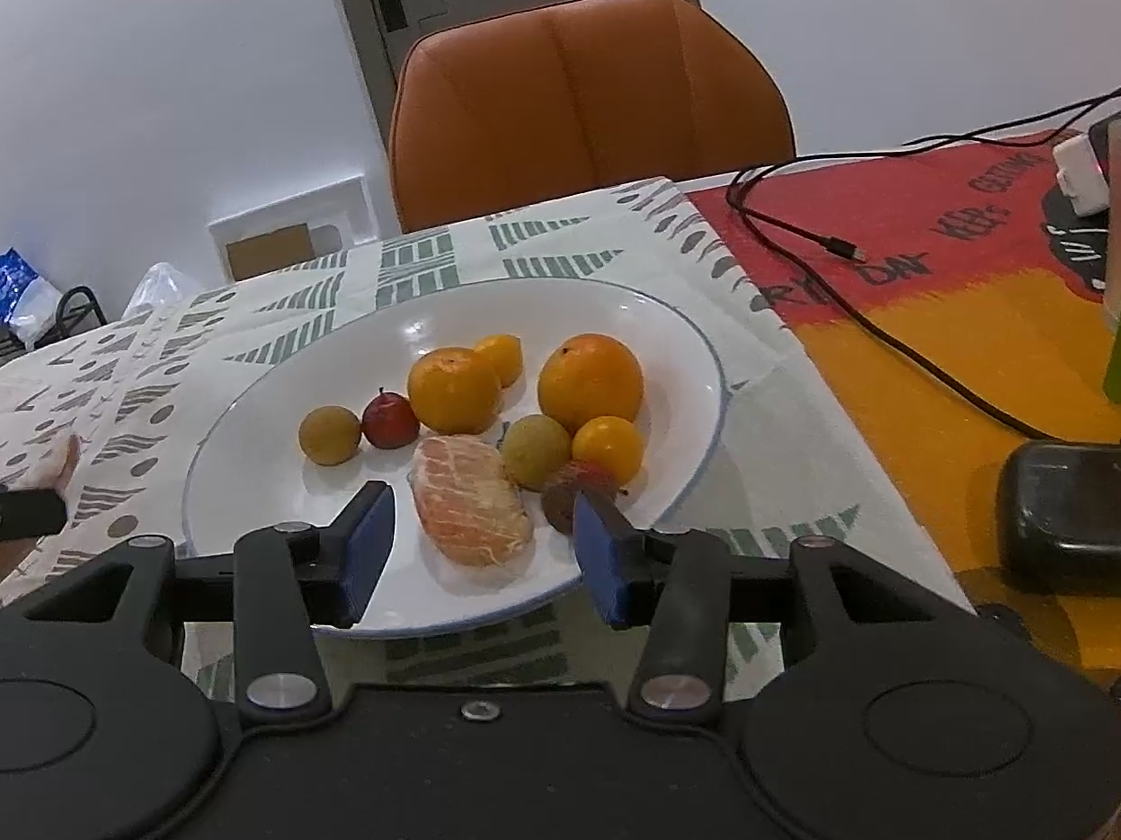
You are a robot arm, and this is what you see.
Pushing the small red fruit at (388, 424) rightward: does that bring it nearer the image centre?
yes

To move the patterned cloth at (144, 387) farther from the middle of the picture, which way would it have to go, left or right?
left

